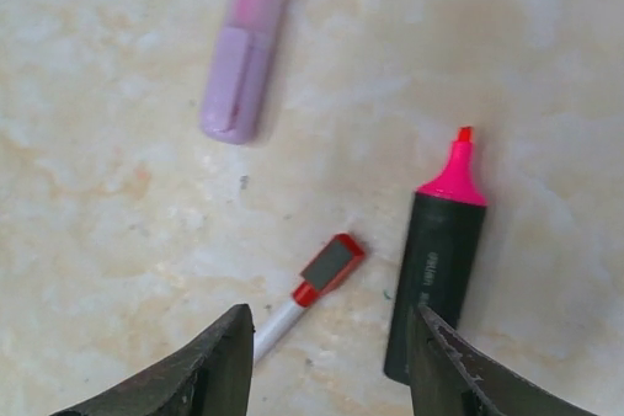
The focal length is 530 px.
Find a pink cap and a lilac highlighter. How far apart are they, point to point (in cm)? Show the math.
Pink cap: at (230, 110), depth ≈ 21.5 cm
Lilac highlighter: at (245, 48), depth ≈ 21.2 cm
Gap in the image plane ≈ 2.5 cm
Depth gap = 21.5 - 21.2 = 0.3 cm
Total distance = √(gap in the image plane² + depth gap²) = √(2.5² + 0.3²) = 2.5 cm
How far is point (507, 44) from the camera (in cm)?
19.6
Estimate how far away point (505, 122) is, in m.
0.20
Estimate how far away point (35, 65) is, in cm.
26.9
